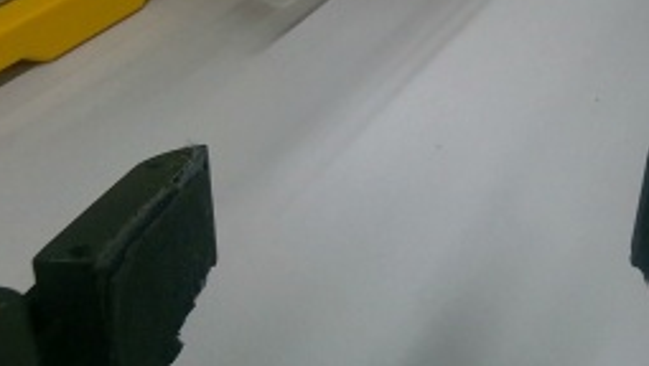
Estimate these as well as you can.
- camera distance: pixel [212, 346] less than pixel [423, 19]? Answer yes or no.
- Yes
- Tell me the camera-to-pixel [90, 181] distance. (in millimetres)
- Approximately 213 mm.
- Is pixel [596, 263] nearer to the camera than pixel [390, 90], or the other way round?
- That would be pixel [596, 263].
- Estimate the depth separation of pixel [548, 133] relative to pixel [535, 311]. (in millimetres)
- Looks like 39 mm.
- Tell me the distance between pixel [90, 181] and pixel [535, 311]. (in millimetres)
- Around 164 mm, point to point.
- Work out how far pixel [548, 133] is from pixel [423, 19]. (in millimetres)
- ~85 mm
